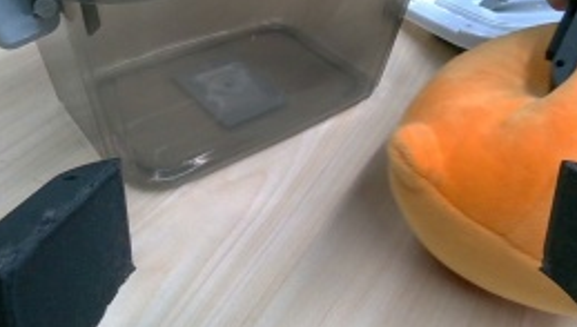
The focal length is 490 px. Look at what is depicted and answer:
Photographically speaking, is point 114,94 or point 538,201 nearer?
point 538,201

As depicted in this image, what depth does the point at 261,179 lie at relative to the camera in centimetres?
28.0

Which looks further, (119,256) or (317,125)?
(317,125)

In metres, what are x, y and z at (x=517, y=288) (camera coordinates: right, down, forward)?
(0.094, 0.051, 0.198)

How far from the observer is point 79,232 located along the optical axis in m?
0.074

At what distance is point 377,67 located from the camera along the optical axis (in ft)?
1.057

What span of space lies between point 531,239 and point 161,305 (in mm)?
156

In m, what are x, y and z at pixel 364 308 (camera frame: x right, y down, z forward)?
(0.035, 0.067, 0.225)

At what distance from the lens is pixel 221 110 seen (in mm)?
251

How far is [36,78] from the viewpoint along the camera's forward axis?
0.332 metres

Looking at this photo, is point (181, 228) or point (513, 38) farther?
point (181, 228)

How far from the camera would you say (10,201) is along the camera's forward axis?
255 millimetres

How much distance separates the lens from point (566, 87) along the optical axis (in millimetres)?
182

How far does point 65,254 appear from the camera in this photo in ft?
0.233

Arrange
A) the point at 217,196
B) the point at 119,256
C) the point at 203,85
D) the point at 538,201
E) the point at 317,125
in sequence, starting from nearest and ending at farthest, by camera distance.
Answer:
the point at 119,256
the point at 538,201
the point at 203,85
the point at 217,196
the point at 317,125

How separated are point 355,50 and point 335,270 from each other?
0.134 meters

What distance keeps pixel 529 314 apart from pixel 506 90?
11.0cm

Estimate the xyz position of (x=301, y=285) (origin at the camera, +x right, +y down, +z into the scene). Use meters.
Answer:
(0.006, 0.058, 0.231)

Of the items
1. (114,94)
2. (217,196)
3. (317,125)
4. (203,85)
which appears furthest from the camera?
(317,125)

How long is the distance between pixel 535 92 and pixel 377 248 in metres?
0.107

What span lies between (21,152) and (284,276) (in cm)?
17.1

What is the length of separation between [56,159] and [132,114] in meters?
0.085

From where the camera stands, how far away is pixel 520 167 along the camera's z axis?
17.9 cm
